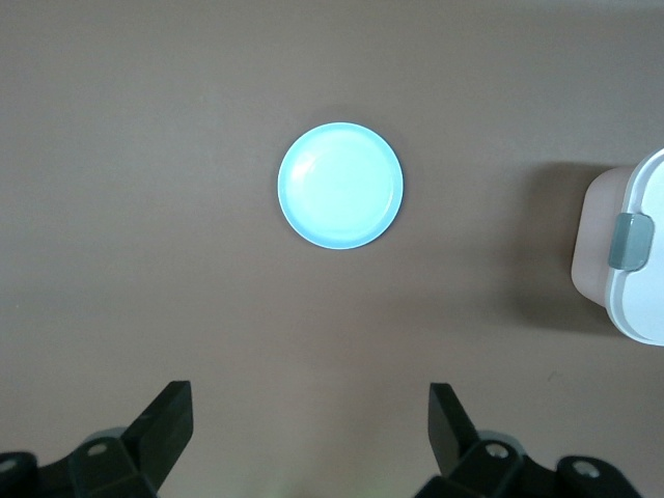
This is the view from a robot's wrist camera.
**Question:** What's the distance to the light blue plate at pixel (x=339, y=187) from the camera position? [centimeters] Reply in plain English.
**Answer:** Seen from the camera, the light blue plate at pixel (x=339, y=187) lies at a depth of 61 cm.

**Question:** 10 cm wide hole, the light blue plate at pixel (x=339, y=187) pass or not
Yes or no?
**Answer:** No

